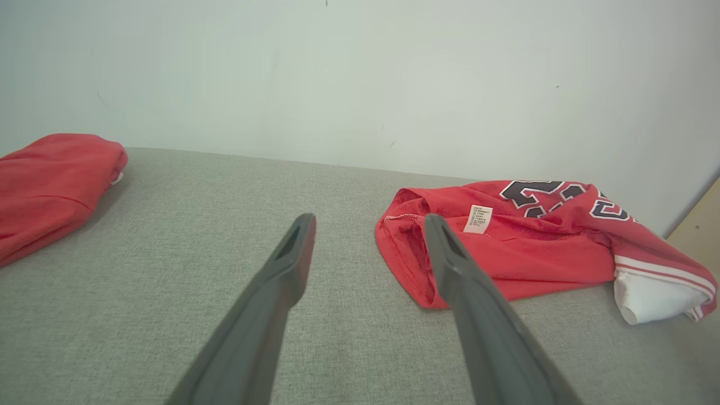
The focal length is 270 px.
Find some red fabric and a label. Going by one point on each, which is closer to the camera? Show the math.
Red fabric: at (58, 173), depth ~ 22.3 cm
Label: at (481, 212), depth ~ 28.4 cm
Depths: 22.3 < 28.4
Closer: red fabric
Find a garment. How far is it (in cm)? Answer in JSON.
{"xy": [563, 242], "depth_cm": 29.2}
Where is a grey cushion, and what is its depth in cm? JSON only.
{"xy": [116, 300], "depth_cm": 18.9}
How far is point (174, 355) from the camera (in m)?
0.168
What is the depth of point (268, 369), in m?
0.066
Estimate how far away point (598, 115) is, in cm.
71.2
